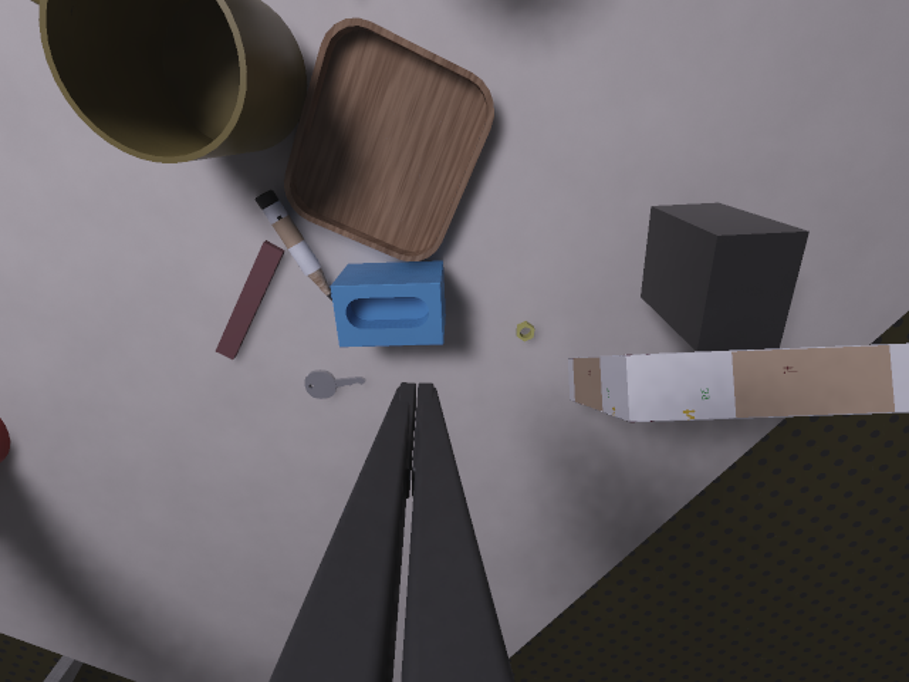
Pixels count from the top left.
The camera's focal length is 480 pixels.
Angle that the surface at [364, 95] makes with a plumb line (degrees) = 90°
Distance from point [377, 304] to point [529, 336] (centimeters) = 12.0 centimeters
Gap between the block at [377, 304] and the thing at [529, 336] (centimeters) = 5.6 centimeters
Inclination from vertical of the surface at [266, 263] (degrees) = 89°
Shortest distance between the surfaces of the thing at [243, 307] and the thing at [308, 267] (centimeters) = 0.6 centimeters
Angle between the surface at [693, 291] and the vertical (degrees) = 0°
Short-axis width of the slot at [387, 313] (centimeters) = 2.2 centimeters
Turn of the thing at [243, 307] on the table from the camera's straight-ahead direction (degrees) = 30°
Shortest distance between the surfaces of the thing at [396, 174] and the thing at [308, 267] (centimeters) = 0.9 centimeters
